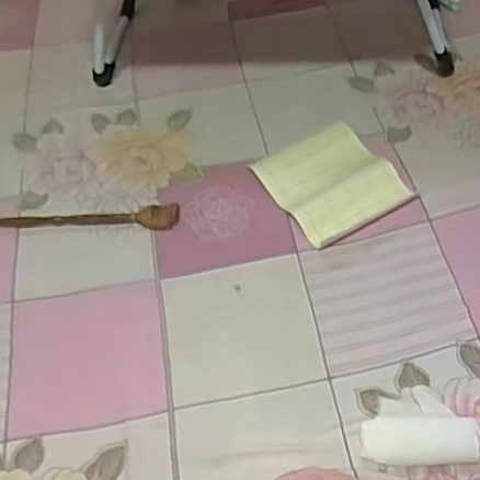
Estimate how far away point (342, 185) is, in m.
0.97
